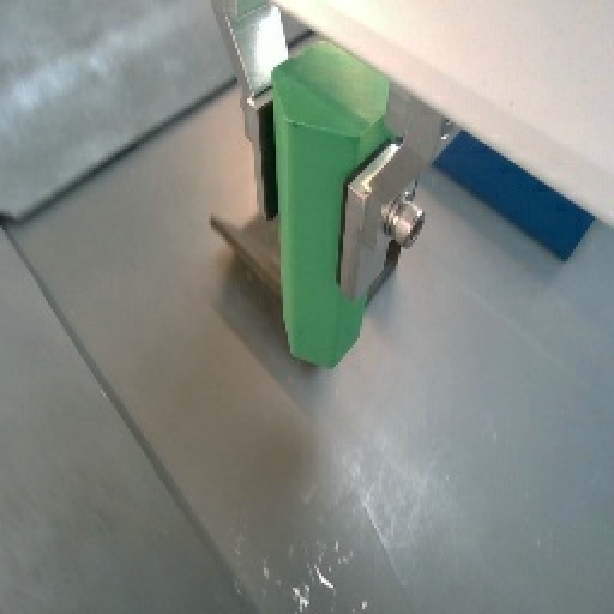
Q1. What is the depth value of the spot at (384, 336), in inches?
A1. 11.7

Q2. depth from camera for the spot at (101, 382)
(in inches)
A2. 10.9

Q3. Looking at this photo, what's the depth of the spot at (557, 531), in inches?
A3. 9.2

